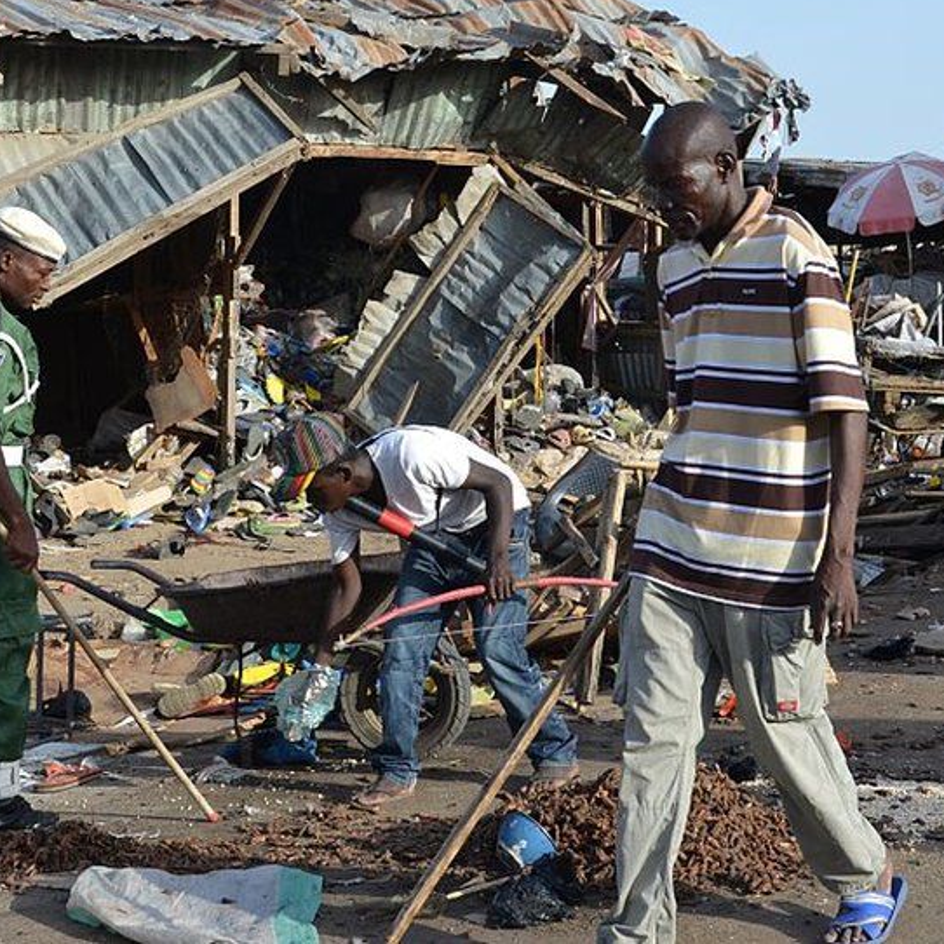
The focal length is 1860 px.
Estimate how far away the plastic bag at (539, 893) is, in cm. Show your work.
Opposite edges: (485, 918), (574, 882)
Physical span ≈ 25.5 cm
Span in pixels = √((574 - 485)² + (918 - 882)²) = 96 px
Depth = focal length × physical span / span in pixels = 1860 × 25.5 / 96 = 494.1 cm
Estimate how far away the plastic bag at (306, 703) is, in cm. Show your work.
Opposite edges: (337, 668), (281, 735)
Physical span ≈ 31.0 cm
Span in pixels = √((337 - 281)² + (735 - 668)²) = 87 px
Depth = focal length × physical span / span in pixels = 1860 × 31.0 / 87 = 662.8 cm
